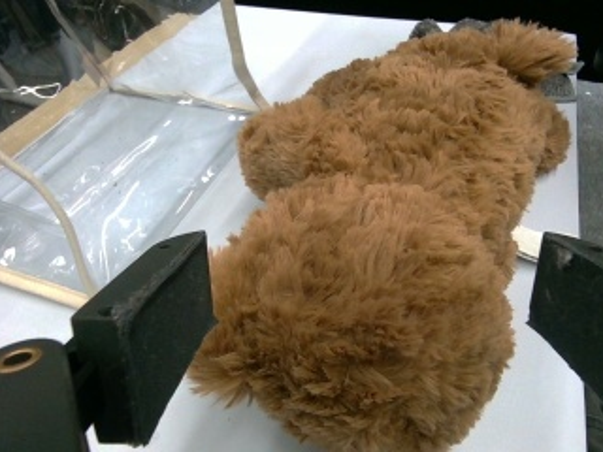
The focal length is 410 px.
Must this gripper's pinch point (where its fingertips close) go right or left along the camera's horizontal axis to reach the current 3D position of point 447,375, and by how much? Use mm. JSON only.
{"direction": "right", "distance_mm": 33}

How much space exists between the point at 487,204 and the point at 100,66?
44.1cm

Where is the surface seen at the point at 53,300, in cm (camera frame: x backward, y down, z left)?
(-30.1, 5.2, 17.3)

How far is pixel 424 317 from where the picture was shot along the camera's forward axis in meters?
0.138

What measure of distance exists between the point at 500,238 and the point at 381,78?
0.106 meters

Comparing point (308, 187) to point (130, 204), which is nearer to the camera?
point (308, 187)

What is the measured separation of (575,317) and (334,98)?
0.208 meters

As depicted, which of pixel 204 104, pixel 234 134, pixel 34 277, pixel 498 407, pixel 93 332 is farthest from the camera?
pixel 204 104

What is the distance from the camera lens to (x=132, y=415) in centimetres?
6.9

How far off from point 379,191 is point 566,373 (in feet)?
0.524

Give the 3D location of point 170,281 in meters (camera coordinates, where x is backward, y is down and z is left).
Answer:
(-0.081, 0.011, 0.025)

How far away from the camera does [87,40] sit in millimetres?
435

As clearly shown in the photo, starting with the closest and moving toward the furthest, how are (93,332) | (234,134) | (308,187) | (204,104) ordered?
(93,332), (308,187), (234,134), (204,104)

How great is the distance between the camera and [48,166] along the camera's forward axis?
40.7 centimetres

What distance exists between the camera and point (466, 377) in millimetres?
143

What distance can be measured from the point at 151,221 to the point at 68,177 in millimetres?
112

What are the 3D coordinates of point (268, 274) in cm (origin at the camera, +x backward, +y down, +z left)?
(-16.1, 1.9, 1.2)

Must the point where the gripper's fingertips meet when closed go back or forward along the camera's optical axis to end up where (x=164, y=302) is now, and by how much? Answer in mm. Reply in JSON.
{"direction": "back", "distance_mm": 33}

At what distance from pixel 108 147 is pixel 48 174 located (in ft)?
0.188

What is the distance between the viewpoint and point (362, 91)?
232 millimetres

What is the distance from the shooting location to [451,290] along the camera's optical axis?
0.140 meters

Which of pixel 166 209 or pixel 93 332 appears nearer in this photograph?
pixel 93 332

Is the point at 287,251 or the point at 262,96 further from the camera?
the point at 262,96

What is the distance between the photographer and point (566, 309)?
0.245 ft

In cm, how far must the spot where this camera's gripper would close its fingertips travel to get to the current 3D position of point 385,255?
3.9

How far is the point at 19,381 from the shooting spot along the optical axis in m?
0.060

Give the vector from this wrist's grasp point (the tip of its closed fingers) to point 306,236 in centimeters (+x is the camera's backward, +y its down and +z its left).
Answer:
(-5.4, -0.3, 1.7)
